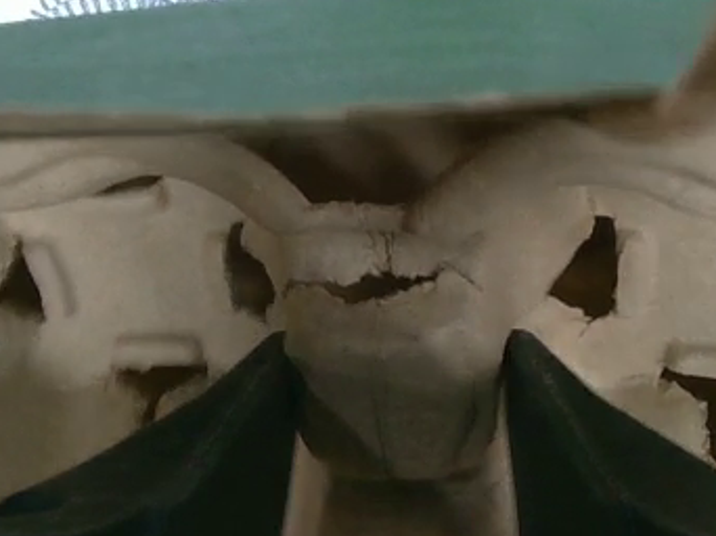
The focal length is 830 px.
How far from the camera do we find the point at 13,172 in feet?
0.389

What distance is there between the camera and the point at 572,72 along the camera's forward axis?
0.353 ft

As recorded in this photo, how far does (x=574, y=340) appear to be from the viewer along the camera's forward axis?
154 mm

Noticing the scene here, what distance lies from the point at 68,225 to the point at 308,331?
0.049 m

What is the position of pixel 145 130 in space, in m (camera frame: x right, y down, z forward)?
(-0.028, -0.018, 0.112)

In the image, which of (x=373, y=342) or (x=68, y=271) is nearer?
(x=373, y=342)

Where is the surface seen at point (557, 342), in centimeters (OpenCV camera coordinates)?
(3.8, 1.4, 15.4)

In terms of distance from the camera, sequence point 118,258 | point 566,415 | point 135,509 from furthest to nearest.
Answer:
point 118,258, point 566,415, point 135,509

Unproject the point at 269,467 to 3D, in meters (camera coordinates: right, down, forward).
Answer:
(-0.013, 0.029, 0.121)

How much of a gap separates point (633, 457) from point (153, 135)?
7.4 centimetres

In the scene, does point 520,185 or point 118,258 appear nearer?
point 520,185

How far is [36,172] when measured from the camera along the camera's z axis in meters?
0.119

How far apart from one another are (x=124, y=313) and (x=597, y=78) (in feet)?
0.314

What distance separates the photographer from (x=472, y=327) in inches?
4.89

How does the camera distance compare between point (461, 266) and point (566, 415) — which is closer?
point (566, 415)

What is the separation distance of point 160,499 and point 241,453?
25 mm

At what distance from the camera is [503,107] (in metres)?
0.108

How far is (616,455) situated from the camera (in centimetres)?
8.8

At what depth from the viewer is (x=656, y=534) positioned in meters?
0.061

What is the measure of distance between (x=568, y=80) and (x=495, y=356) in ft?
0.151

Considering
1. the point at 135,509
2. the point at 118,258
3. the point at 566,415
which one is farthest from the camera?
the point at 118,258

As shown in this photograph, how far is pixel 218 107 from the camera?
11.2cm

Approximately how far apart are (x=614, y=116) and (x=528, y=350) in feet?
0.133
